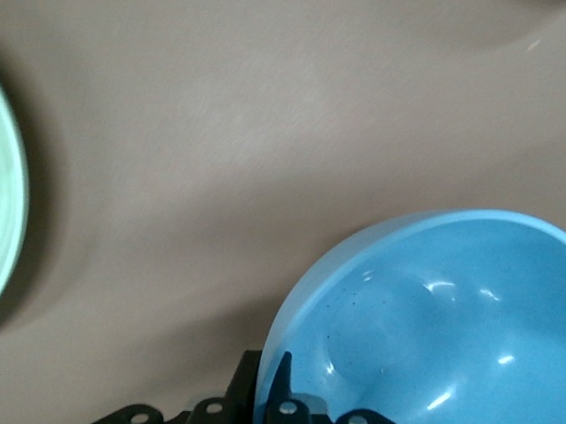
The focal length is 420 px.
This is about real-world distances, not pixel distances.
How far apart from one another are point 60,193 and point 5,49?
75mm

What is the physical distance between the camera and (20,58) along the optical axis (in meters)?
0.211

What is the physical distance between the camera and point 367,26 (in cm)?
20.9

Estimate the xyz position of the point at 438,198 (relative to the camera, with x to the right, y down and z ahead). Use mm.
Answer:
(81, -7, 219)

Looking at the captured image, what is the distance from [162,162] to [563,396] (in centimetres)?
20.3

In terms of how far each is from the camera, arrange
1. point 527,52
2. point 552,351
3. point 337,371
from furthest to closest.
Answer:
point 527,52, point 337,371, point 552,351

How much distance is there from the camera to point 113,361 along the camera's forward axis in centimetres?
22.8

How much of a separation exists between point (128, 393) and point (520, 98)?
26.1 cm

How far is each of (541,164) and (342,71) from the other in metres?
0.115

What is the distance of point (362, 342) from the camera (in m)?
0.190

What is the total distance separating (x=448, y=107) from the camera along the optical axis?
0.701 feet

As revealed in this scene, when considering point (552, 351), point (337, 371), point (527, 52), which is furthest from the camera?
point (527, 52)

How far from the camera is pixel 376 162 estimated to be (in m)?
0.217

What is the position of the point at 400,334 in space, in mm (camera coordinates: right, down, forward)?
(53, 56, 190)

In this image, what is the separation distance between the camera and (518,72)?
21.2 centimetres

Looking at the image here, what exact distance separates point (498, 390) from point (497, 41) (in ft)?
0.548

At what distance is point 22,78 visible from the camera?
21.2 cm

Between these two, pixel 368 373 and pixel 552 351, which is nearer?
pixel 552 351

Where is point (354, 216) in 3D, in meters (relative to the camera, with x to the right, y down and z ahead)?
(0.037, 0.002, 0.220)

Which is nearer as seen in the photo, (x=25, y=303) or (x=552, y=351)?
(x=552, y=351)

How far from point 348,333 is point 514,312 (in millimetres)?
70

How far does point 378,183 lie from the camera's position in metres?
0.218

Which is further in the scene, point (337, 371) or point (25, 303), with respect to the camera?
point (25, 303)
